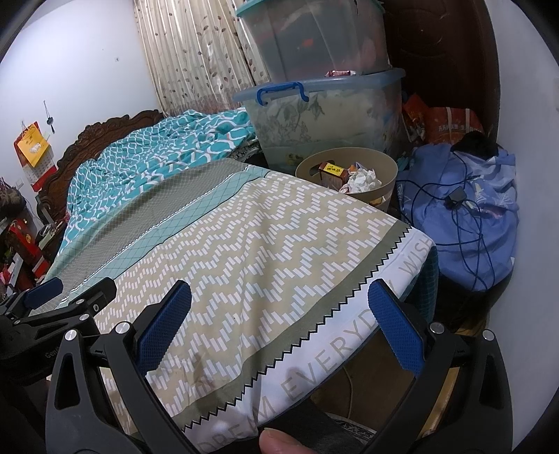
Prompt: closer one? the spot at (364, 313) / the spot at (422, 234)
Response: Checking the spot at (364, 313) against the spot at (422, 234), the one with less depth is the spot at (364, 313).

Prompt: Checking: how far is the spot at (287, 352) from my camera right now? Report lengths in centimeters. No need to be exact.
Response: From where the picture was taken, the spot at (287, 352) is about 16cm away.

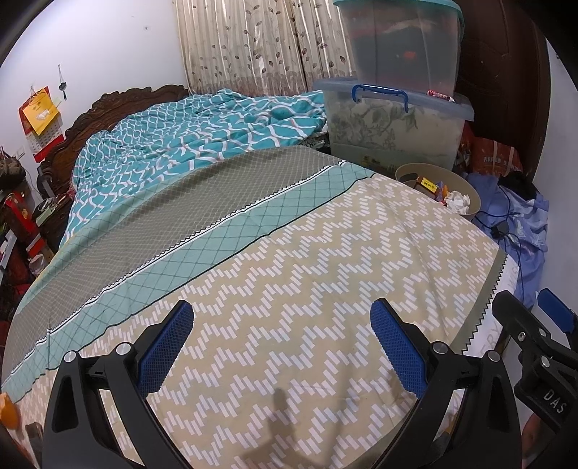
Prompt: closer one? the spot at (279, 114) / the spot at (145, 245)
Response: Checking the spot at (279, 114) against the spot at (145, 245), the one with less depth is the spot at (145, 245).

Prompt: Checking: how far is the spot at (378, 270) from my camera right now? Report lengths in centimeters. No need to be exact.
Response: From where the picture was taken, the spot at (378, 270) is about 25cm away.

